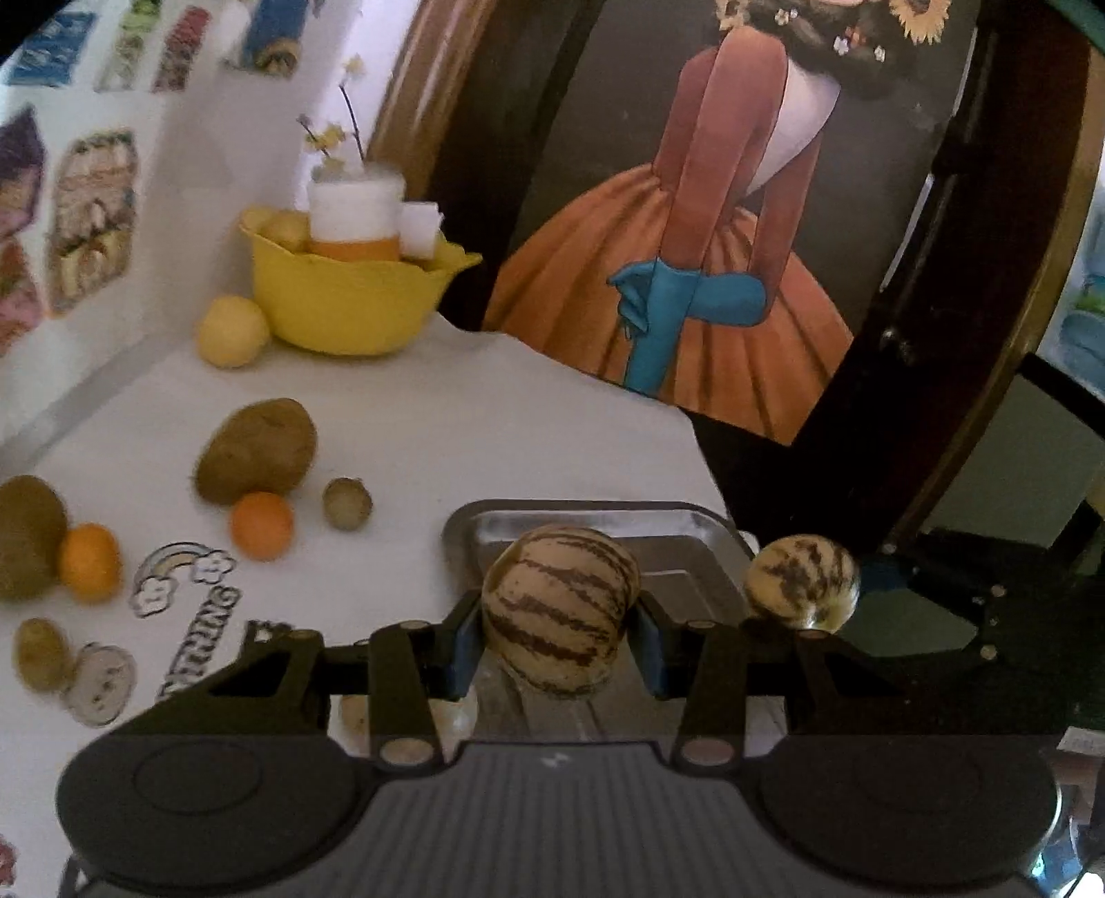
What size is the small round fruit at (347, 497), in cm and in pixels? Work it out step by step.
Physical span: about 2.9 cm
Edges: (347, 477), (347, 532)
Span in pixels = 532 - 477 = 55 px
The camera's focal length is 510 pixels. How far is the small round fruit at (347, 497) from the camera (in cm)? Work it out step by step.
Distance from the camera = focal length * physical span / span in pixels = 510 * 2.9 / 55 = 26.9 cm
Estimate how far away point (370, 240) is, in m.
0.363
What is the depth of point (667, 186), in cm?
65.1
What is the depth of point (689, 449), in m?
0.504
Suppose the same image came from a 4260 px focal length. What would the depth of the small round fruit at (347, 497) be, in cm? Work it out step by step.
Distance from the camera = focal length * physical span / span in pixels = 4260 * 2.9 / 55 = 224.6 cm
